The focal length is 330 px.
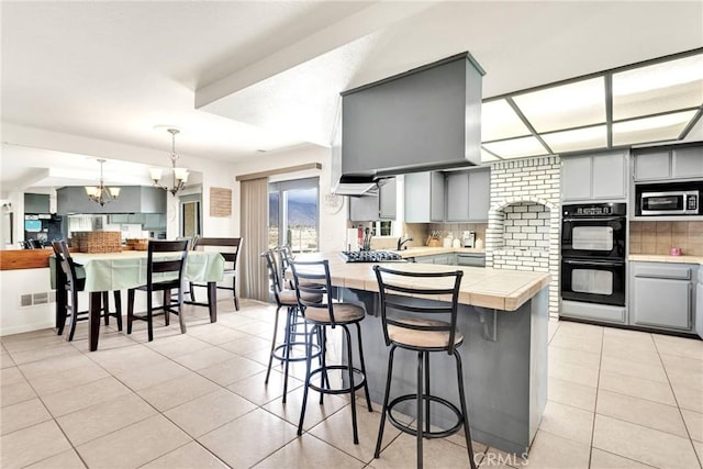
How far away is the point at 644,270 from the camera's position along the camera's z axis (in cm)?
390

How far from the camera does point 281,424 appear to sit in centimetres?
200

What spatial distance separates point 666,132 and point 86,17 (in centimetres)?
492

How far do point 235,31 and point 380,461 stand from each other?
2.50 meters

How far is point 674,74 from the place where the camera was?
217cm

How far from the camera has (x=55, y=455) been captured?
5.68ft

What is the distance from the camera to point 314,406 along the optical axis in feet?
7.25

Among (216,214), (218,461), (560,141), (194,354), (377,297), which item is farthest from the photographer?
(216,214)

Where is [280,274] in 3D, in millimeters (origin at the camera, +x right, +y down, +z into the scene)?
(-570, 318, 2668)

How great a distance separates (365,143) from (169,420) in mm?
2215

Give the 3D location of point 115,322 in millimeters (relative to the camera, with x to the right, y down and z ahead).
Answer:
(-3027, 1129, 4258)

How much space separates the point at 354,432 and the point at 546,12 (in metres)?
2.35

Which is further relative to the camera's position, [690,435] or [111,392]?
[111,392]

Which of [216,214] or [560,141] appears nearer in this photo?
[560,141]

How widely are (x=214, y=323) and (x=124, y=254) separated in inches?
51.6

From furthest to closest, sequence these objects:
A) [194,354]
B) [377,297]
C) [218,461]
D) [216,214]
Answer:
[216,214] → [194,354] → [377,297] → [218,461]

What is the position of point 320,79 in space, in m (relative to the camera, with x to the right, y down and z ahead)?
(-0.21, -1.05, 2.24)

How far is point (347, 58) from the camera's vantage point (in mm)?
1967

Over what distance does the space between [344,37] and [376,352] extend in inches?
77.1

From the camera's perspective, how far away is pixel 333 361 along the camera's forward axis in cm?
307

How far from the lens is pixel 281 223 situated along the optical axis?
5395 millimetres

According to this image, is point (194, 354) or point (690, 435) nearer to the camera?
point (690, 435)

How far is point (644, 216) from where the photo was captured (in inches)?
159
